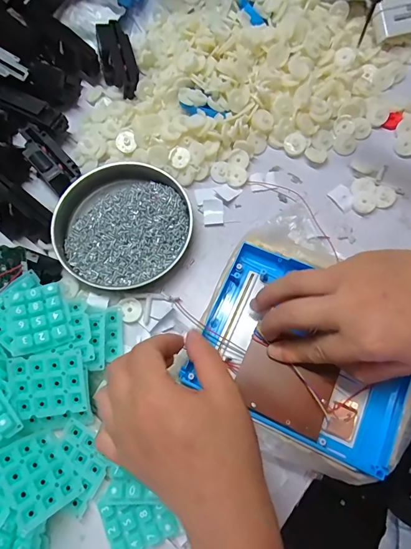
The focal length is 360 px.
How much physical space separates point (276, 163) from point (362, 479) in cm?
30.3

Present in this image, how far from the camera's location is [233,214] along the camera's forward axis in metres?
0.375

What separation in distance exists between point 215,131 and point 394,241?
0.216 m

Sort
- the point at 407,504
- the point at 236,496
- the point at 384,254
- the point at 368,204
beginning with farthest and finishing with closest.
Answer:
the point at 368,204, the point at 407,504, the point at 384,254, the point at 236,496

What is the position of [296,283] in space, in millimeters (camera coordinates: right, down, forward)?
(64, 6, 251)

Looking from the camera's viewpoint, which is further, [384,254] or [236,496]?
[384,254]

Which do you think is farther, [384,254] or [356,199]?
[356,199]

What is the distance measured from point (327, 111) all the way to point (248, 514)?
383 mm

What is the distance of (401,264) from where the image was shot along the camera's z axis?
0.765ft

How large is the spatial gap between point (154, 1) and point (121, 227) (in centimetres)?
32.1

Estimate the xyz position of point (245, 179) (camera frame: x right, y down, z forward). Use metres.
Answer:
(0.042, -0.102, 0.382)

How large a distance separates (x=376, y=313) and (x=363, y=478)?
0.127 metres

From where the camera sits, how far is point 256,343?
0.962ft

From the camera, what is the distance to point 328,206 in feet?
1.211

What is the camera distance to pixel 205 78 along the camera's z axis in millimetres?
403

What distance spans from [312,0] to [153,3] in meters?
0.200

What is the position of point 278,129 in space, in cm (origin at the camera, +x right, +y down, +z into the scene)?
(7.9, -15.8, 38.7)

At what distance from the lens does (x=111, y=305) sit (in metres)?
0.343

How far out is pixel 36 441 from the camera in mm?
286

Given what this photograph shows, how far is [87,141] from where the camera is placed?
1.326 feet

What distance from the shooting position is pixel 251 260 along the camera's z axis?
1.038 feet

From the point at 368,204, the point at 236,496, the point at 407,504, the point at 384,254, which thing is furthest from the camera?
the point at 368,204

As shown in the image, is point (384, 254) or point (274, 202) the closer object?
point (384, 254)
